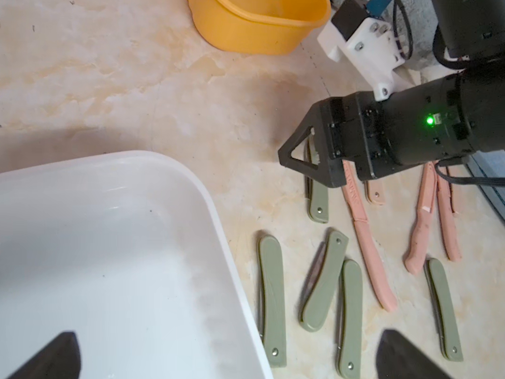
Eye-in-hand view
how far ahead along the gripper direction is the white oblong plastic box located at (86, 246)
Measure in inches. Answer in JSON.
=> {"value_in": 4.8}
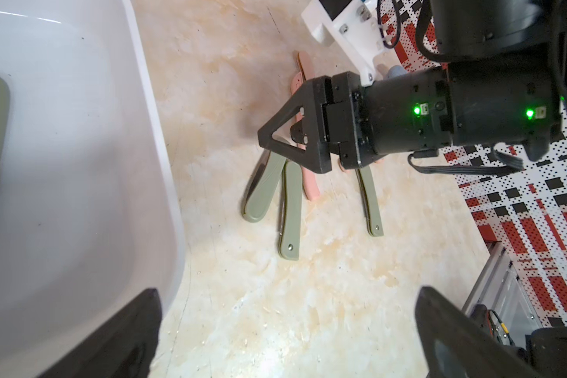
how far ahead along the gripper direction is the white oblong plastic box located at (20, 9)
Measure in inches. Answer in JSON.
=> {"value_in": 6.3}
